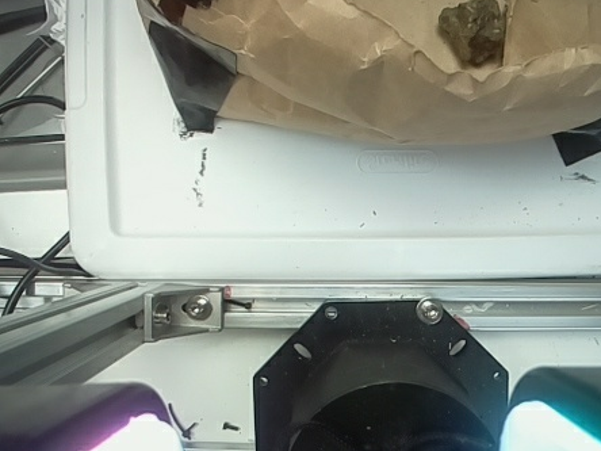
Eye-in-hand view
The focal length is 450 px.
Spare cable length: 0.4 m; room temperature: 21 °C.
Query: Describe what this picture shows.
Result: A wrist camera looks down at a white plastic tray or lid with crumpled brown paper and a rock-like lump on it, next to metal rails and a black mounting plate.
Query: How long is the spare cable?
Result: The spare cable is 0.4 m long.
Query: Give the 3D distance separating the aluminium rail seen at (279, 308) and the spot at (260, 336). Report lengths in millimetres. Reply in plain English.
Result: 23 mm or so.
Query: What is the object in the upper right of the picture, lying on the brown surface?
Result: A rough, rock-like lump
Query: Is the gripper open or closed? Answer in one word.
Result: Open
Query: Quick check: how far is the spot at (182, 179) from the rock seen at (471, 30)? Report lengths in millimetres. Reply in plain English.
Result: Close to 198 mm.
